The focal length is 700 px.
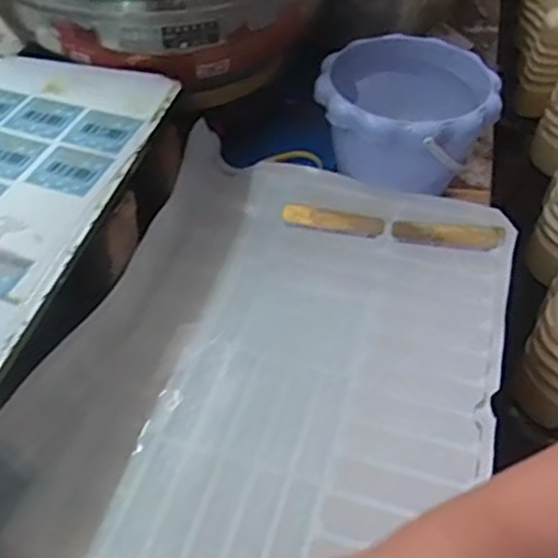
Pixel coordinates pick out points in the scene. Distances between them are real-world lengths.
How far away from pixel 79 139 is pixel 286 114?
0.303m

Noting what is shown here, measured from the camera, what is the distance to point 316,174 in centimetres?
63.7

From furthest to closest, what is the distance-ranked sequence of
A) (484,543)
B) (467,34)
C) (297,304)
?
(467,34) > (297,304) > (484,543)

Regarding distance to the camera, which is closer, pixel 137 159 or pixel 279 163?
pixel 137 159

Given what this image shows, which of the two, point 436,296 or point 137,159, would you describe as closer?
point 137,159

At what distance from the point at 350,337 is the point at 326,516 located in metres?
0.148

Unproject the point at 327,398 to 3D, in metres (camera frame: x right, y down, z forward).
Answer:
(0.036, 0.088, 0.512)

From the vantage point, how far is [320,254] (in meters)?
0.612

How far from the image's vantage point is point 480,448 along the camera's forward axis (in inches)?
19.09

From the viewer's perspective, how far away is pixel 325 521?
17.70 inches

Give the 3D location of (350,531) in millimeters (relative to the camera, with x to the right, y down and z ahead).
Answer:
(46, 161, 445)

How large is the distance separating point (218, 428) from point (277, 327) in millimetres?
100

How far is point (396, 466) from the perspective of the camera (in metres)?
0.477

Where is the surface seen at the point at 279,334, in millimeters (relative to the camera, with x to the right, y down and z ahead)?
(1, 44, 549)

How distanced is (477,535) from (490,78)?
443mm

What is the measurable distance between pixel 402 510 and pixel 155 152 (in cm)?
30.7

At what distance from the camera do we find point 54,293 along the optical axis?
412 millimetres

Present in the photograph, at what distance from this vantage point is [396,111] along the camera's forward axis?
673 mm

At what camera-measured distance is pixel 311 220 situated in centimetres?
64.1

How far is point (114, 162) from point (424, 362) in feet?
0.904

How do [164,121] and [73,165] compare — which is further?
[164,121]

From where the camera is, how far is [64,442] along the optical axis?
46.4cm

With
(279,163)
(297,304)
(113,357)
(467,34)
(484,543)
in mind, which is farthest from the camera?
(467,34)
